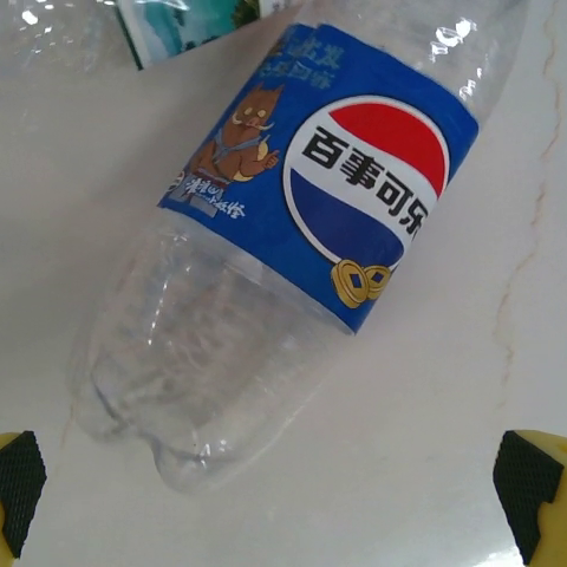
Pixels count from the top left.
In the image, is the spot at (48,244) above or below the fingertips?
above

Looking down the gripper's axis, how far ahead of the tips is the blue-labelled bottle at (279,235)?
0.053 m

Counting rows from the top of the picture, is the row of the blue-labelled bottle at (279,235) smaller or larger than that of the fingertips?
smaller

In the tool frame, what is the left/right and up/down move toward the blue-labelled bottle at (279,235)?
0.004 m right, then 0.028 m up

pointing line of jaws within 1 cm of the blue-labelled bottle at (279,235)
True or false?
false

